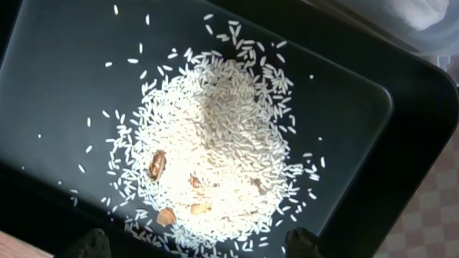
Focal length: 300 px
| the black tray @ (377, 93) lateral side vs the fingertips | right |
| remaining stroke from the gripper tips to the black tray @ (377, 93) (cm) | 11.3 |
